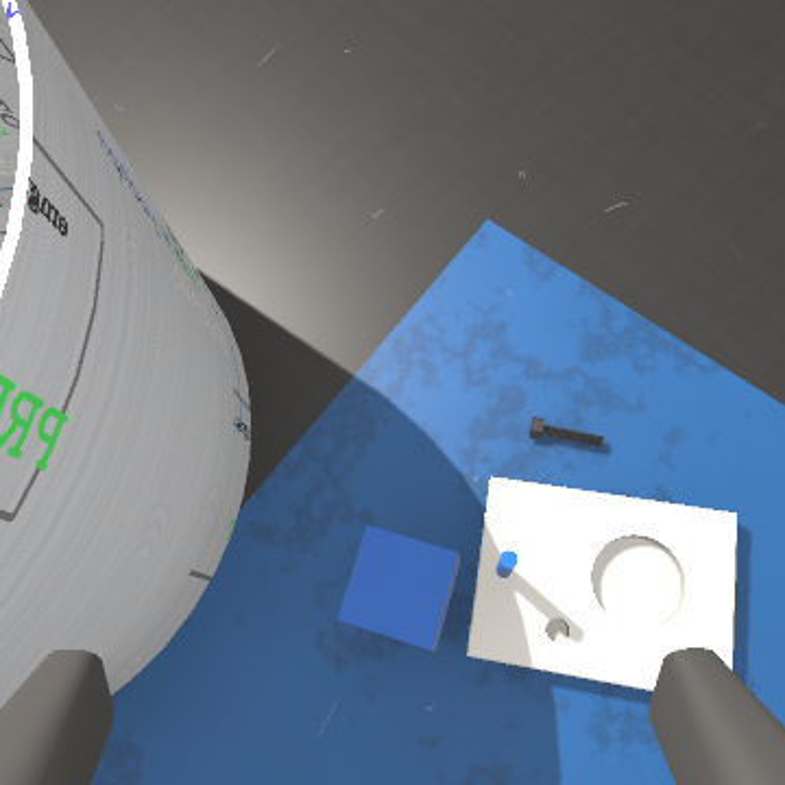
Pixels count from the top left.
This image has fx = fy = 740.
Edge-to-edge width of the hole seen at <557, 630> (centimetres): 0.7 cm
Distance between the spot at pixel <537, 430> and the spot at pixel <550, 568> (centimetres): 4.3 cm
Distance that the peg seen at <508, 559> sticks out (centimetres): 3.1 cm
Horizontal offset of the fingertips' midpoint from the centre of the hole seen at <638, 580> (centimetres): 6.5 cm
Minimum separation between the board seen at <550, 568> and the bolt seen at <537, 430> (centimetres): 1.5 cm
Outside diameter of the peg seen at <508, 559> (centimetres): 0.5 cm
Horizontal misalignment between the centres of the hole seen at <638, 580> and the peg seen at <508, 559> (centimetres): 3.8 cm
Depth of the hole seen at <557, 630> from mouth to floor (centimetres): 0.5 cm
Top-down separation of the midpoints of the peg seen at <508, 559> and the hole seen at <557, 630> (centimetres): 2.2 cm
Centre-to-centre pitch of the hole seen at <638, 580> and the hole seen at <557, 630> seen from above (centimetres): 2.7 cm
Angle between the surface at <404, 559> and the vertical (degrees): 90 deg
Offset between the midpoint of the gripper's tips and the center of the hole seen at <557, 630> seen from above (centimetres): 3.8 cm
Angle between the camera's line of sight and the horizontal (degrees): 71 deg
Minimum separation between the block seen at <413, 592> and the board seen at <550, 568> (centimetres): 0.6 cm
